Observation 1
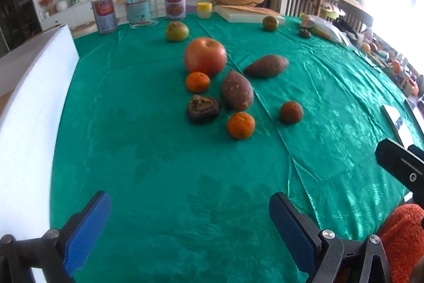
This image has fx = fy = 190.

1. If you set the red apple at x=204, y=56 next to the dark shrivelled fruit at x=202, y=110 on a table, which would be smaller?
dark shrivelled fruit
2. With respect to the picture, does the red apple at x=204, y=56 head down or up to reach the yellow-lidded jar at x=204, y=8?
up
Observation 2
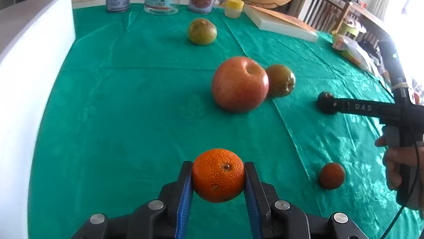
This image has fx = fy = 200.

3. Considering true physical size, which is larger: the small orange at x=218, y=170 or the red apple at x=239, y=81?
red apple
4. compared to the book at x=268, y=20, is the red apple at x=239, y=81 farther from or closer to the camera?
closer
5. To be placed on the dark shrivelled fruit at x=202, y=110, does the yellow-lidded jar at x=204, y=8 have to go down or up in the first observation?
down
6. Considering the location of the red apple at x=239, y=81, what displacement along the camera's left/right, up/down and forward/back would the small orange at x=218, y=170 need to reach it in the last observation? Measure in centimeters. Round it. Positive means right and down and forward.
(+2, -7, +11)
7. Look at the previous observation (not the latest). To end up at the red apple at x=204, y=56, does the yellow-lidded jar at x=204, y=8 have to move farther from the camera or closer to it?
closer
